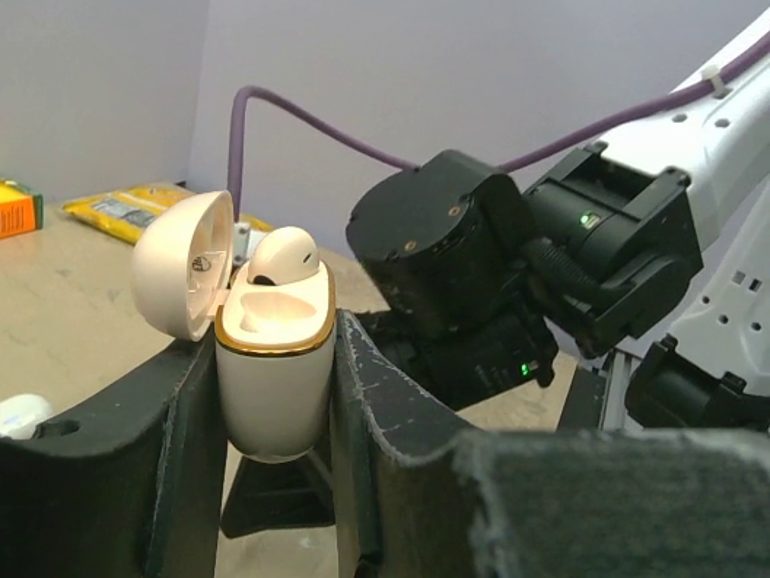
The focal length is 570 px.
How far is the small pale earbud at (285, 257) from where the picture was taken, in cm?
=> 12.4
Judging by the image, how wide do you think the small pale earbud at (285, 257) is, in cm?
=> 1.5
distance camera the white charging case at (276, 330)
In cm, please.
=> 10.4
